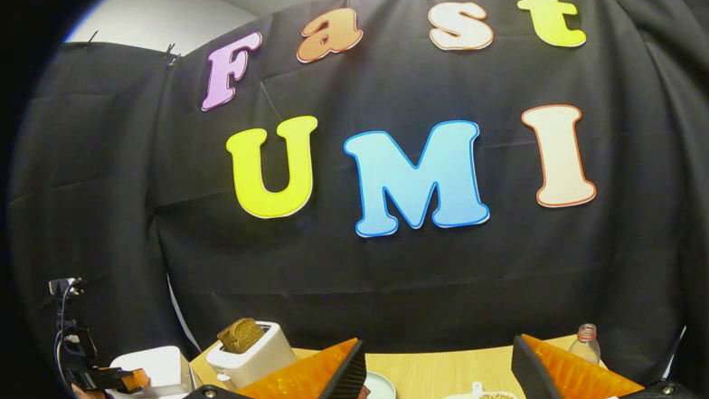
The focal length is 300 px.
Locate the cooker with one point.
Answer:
(170, 367)

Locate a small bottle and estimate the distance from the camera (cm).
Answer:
(586, 339), 26.8 cm

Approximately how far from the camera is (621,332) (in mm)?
445

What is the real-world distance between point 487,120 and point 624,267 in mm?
585

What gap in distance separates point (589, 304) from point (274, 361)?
0.826 m

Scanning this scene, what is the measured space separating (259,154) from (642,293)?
46.80 inches

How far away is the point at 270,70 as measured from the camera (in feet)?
2.877

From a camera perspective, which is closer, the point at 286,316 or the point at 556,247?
the point at 556,247

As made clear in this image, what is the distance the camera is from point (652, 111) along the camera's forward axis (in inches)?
18.09

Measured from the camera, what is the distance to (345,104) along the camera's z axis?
0.787 m

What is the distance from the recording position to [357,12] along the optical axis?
807 millimetres

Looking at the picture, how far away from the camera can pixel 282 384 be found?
3.64 inches

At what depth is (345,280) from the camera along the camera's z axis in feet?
2.515

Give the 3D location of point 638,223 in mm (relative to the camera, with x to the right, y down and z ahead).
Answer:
(715, 55, 480)

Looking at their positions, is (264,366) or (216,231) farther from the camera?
(216,231)

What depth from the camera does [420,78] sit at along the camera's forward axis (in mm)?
731

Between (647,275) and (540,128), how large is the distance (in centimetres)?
54.8

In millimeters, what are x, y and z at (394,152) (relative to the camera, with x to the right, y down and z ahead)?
(99, -137, 737)

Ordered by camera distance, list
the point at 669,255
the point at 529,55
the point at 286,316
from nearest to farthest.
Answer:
the point at 669,255 < the point at 529,55 < the point at 286,316
